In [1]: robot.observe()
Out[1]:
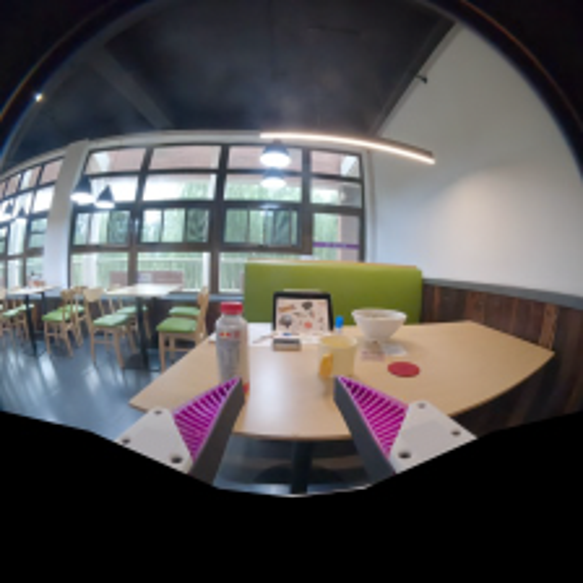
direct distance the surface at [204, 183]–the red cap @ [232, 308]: 2.82 meters.
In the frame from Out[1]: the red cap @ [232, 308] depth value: 0.40 meters.
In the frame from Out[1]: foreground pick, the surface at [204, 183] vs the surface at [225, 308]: The surface at [225, 308].
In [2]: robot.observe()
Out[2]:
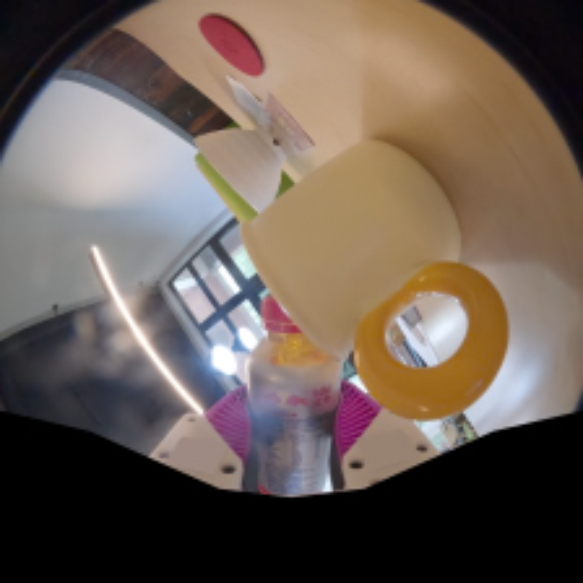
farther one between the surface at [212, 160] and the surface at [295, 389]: The surface at [212, 160].
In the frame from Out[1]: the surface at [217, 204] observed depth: 2.66 meters.
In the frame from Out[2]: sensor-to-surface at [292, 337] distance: 0.11 meters.
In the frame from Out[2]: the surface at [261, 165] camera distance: 0.34 meters.
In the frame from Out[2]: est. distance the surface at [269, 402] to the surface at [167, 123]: 1.21 meters.
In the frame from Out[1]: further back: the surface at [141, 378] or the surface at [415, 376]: The surface at [141, 378].
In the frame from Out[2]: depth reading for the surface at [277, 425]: 0.10 meters.
